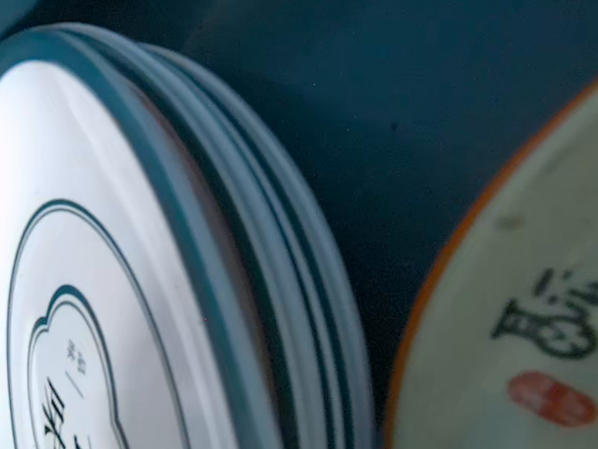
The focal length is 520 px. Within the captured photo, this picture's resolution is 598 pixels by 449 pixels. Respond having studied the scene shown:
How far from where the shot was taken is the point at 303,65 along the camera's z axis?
0.131 metres

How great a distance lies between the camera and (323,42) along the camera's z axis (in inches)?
5.06

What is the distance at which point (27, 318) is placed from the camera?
0.462 feet

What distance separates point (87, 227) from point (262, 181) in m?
0.043

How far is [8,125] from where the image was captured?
5.02 inches

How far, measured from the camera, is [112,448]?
115 mm

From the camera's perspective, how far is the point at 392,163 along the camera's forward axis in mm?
122

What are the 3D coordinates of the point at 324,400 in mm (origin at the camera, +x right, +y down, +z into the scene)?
(4, 30, 98)

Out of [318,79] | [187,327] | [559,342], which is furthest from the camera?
[318,79]

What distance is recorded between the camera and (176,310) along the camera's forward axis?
76mm

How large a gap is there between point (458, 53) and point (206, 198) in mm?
59

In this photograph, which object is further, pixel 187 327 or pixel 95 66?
pixel 95 66

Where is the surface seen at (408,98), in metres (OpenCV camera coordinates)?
(0.020, -0.024, 0.120)

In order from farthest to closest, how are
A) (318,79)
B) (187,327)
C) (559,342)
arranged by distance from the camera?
(318,79), (559,342), (187,327)

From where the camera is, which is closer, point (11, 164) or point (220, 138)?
point (220, 138)

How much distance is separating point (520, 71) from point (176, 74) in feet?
0.205

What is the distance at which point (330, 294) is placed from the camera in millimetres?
104

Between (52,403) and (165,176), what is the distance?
3.65 inches

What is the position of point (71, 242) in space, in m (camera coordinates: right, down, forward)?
(-0.056, 0.004, 0.119)

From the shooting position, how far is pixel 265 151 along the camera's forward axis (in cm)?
11.0

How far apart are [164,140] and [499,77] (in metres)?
0.064

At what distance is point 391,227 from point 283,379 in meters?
0.047

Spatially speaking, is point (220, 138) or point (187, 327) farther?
point (220, 138)
